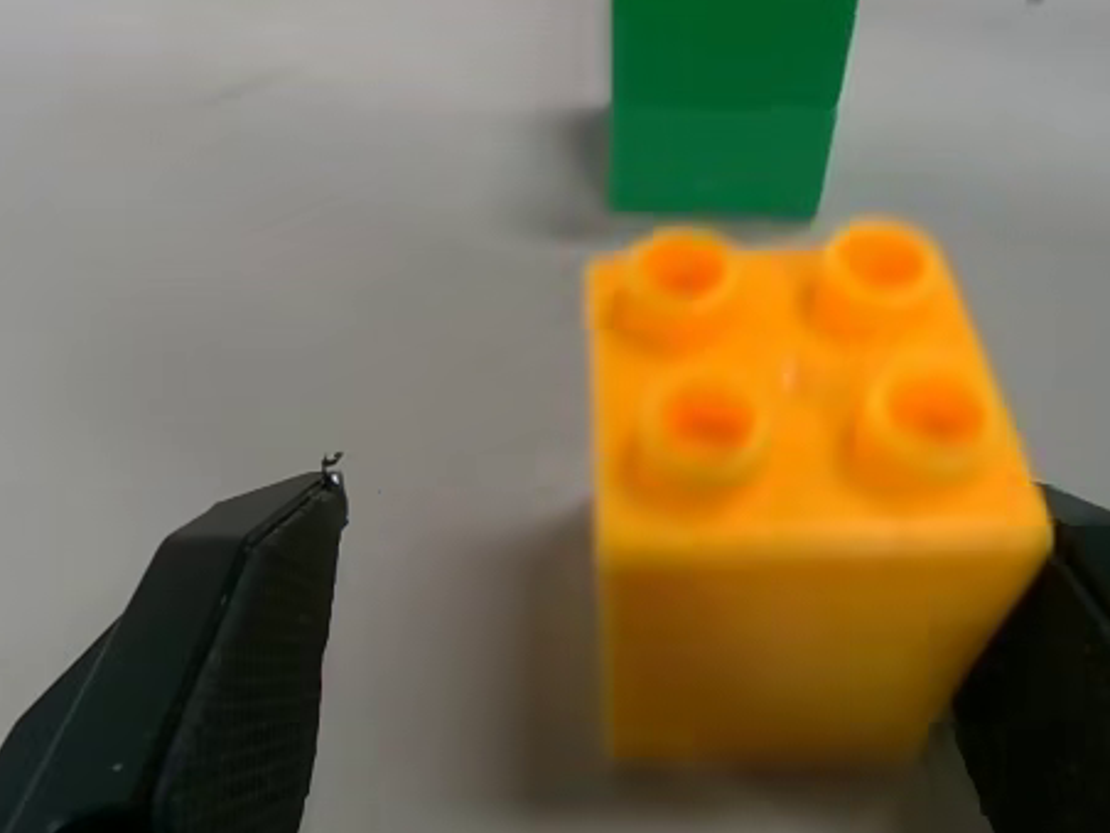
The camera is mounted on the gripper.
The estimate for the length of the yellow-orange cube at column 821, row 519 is 1.8 in.
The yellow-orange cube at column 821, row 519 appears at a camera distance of 2.7 in.
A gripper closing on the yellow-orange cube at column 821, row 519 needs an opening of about 1.2 in.
